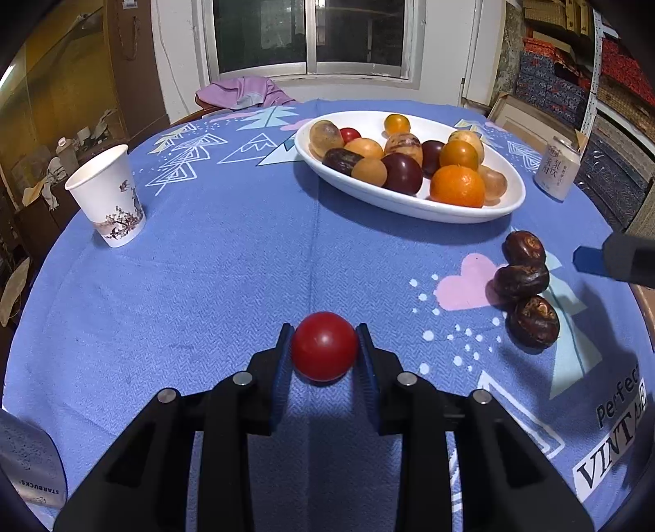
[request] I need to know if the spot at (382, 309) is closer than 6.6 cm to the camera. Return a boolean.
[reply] false
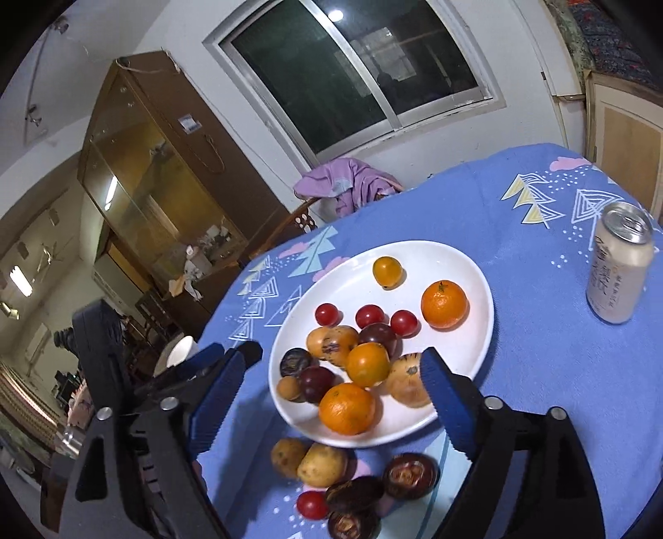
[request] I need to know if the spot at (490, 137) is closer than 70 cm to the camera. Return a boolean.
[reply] false
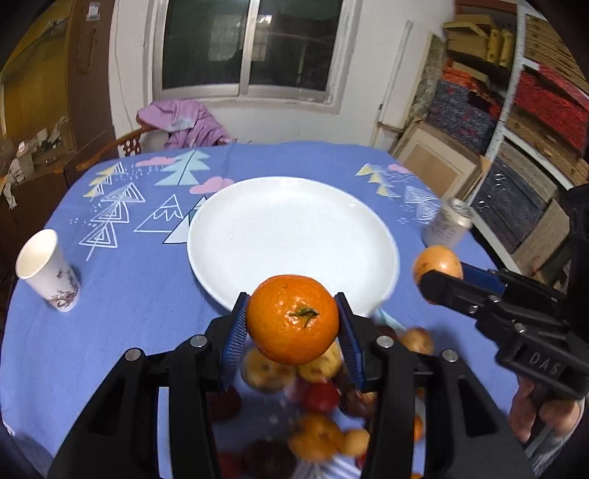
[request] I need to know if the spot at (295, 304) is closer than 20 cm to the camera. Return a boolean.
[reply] true
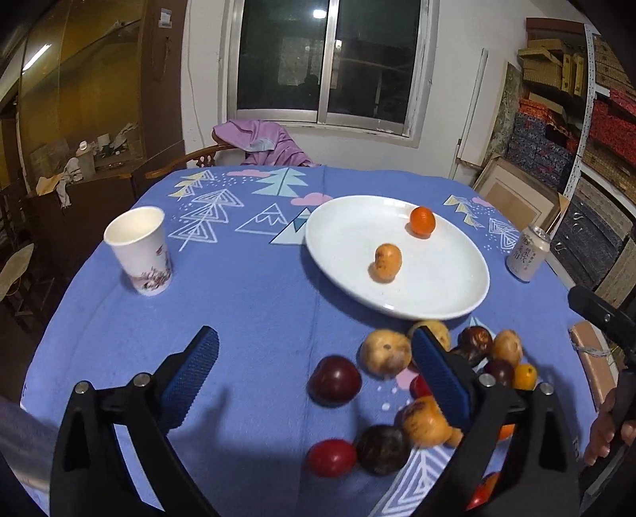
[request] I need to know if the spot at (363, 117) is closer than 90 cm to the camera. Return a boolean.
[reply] false
